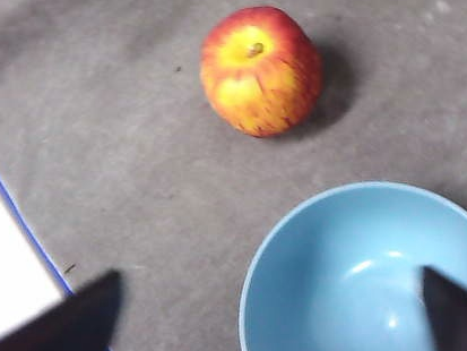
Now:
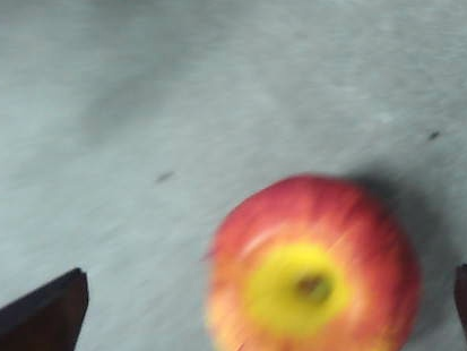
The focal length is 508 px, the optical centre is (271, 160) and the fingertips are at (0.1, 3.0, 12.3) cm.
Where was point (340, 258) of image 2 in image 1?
[266, 28]
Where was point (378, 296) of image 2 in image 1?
[287, 42]
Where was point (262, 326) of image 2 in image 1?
[227, 68]
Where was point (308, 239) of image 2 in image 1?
[249, 25]
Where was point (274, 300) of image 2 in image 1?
[233, 58]
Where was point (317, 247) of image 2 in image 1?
[254, 27]
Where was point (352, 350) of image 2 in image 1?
[273, 67]
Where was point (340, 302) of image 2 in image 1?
[267, 49]
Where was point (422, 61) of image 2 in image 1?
out of view
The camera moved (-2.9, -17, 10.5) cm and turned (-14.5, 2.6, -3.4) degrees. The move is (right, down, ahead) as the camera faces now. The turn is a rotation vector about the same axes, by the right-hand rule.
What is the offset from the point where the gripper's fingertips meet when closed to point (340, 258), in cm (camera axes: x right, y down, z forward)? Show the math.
Same point in image 1: (266, 28)
Lens distortion: small
Corrected for the turn = (266, 28) rotated by (14.5, -2.6, 3.4) degrees = (254, -123)
Shift in y = -123 − 258 = -381 px
Pixels from centre = -123 − 160 = -283 px
Depth = (focal length × move down − pixels from centre × move ahead) ÷ shift = (508 × (-17) − (-283) × 10.5) ÷ (-381) = (-8636 − (-2971.5)) ÷ (-381) = -5664.5 ÷ (-381) = 14.9 cm
Right of the camera = (x − centre x) × depth ÷ focal length = (340 − 271) × 14.9 ÷ 508 = 2.0 cm
Down from the camera = (y − centre y) × depth ÷ focal length = (258 − 160) × 14.9 ÷ 508 = 2.9 cm
Offset = (right, down, depth) − fingertips = (2.0, 2.9, 14.9) − (0.1, 3.0, 12.3) = (1.9, -0.1, 2.6) cm
Between the fingers? no
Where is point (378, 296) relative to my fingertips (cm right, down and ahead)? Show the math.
Same point in image 1: (287, 42)
Lens distortion: small
Corrected for the turn = (287, 42) rotated by (14.5, -2.6, 3.4) degrees = (276, -104)
Shift in y = -104 − 296 = -400 px
Pixels from centre = -104 − 160 = -264 px
Depth = (focal length × move down − pixels from centre × move ahead) ÷ shift = (508 × (-17) − (-264) × 10.5) ÷ (-400) = (-8636 − (-2772)) ÷ (-400) = -5864 ÷ (-400) = 14.7 cm
Right of the camera = (x − centre x) × depth ÷ focal length = (378 − 271) × 14.7 ÷ 508 = 3.1 cm
Down from the camera = (y − centre y) × depth ÷ focal length = (296 − 160) × 14.7 ÷ 508 = 3.9 cm
Offset = (right, down, depth) − fingertips = (3.1, 3.9, 14.7) − (0.1, 3.0, 12.3) = (3.0, 0.9, 2.4) cm
Between the fingers? no
